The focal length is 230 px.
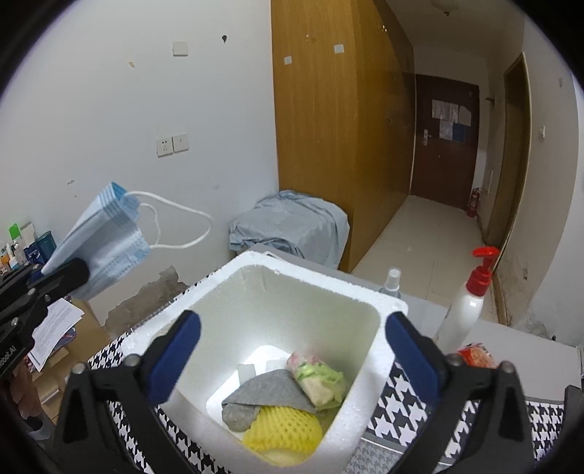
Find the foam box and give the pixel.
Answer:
(387, 310)

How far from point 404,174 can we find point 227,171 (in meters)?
2.449

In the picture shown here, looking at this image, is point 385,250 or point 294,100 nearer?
point 294,100

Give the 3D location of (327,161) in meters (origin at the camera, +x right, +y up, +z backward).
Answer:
(0.218, 0.533, -1.292)

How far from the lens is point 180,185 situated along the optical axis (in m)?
1.000

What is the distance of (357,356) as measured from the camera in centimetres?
19.5

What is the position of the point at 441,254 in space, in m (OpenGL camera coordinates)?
(1.436, -0.060, -1.813)

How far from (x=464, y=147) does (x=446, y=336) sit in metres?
3.621

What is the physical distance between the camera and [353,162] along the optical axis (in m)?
1.197

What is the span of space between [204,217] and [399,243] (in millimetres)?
1743

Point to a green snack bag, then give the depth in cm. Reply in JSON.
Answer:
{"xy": [321, 381], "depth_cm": 19.1}

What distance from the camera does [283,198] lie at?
1.540 metres

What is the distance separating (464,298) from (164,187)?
1.153 meters

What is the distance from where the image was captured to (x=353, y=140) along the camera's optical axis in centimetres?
112.6

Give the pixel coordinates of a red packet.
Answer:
[475,356]

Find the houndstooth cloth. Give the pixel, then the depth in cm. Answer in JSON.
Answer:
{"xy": [398, 408], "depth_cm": 21.0}

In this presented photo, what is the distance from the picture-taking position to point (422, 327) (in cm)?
32.0

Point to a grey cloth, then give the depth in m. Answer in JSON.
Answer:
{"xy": [270, 396], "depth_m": 0.195}

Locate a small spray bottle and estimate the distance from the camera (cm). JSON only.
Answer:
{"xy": [392, 281], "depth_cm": 26.0}

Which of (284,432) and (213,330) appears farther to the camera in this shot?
(213,330)

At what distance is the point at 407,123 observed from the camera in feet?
7.279

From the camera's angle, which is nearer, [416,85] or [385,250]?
[385,250]

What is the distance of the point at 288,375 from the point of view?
9.48 inches
